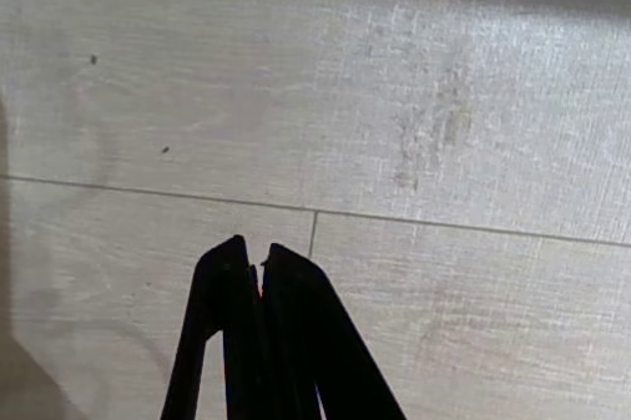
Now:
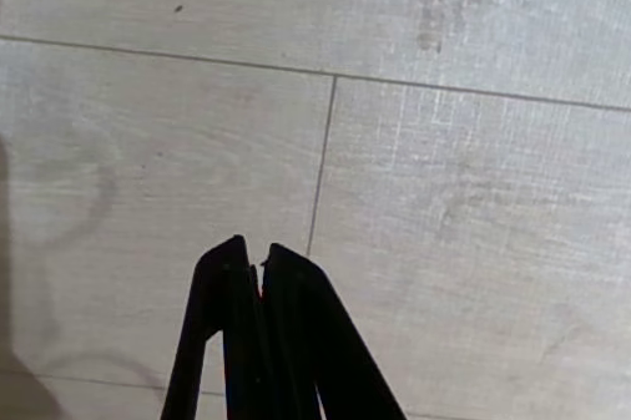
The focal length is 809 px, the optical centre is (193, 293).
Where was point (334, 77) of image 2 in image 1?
[315, 213]
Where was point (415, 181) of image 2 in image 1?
[393, 307]
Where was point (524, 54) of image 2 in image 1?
[497, 191]
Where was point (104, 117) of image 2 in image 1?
[94, 249]
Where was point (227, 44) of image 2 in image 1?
[212, 182]
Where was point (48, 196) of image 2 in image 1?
[41, 321]
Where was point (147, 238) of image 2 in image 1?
[137, 360]
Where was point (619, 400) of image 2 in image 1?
out of view
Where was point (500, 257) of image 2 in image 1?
[475, 377]
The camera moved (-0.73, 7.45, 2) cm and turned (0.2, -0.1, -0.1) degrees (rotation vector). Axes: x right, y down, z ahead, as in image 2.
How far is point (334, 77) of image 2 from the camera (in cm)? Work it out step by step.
Same point in image 1: (315, 213)
Lens distortion: small
Corrected for the turn = (315, 213) rotated by (-0.2, 0.1, 0.1) degrees = (317, 216)
Disparity in y = 216 - 77 = 139 px
Pixels from centre = 216 - 293 = -77 px
Depth = (focal length × move down - pixels from centre × move ahead) / disparity = (809 × 7.45 - (-77) × 2) / 139 = (6027.05 - (-154)) / 139 = 6181.05 / 139 = 44.5 cm
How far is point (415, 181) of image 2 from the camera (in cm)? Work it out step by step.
Same point in image 1: (393, 307)
Lens distortion: small
Corrected for the turn = (393, 307) rotated by (-0.2, 0.1, 0.1) degrees = (394, 310)
Disparity in y = 310 - 181 = 129 px
Pixels from centre = 310 - 293 = 17 px
Depth = (focal length × move down - pixels from centre × move ahead) / disparity = (809 × 7.45 - 17 × 2) / 129 = (6027.05 - 34) / 129 = 5993.05 / 129 = 46.5 cm
